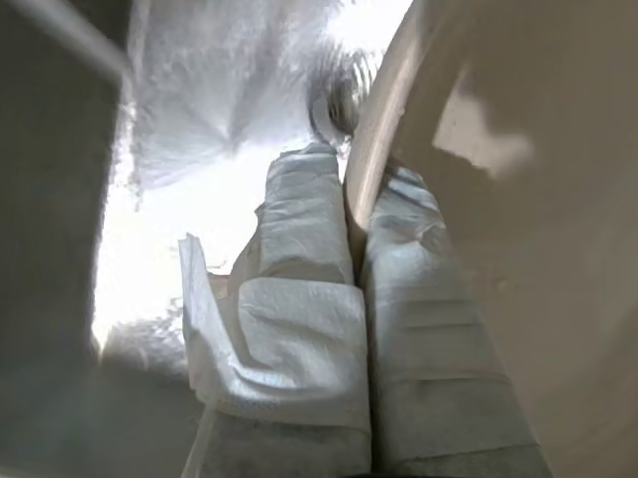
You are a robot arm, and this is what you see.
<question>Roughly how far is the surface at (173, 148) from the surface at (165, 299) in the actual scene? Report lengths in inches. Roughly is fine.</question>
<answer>5 inches.</answer>
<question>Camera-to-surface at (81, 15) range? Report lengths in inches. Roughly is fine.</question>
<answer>19 inches.</answer>
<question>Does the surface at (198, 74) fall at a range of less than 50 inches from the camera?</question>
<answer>Yep.</answer>
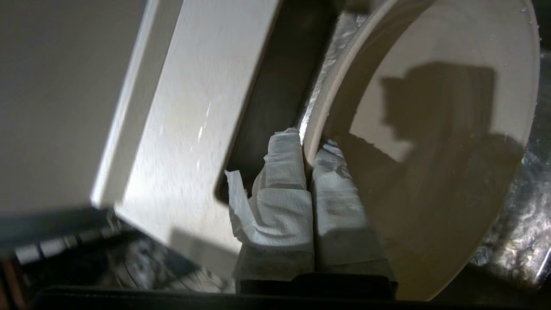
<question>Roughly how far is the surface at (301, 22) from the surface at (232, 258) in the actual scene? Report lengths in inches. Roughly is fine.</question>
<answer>15 inches.</answer>
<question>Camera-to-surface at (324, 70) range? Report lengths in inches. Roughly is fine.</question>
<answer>22 inches.</answer>
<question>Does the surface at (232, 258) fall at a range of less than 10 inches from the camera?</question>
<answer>Nope.</answer>
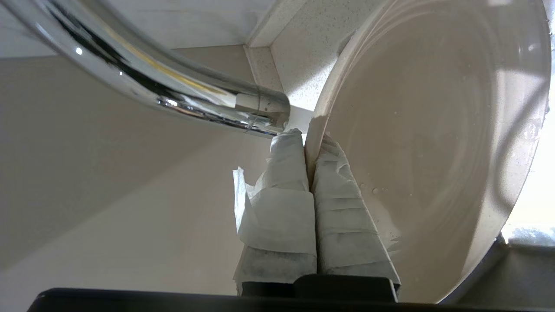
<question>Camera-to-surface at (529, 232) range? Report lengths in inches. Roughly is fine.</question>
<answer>16 inches.</answer>
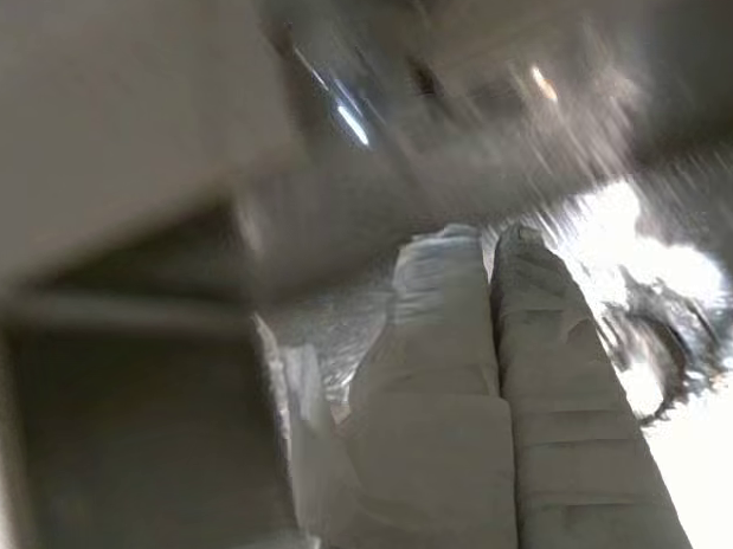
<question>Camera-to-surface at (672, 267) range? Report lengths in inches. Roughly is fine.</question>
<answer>17 inches.</answer>
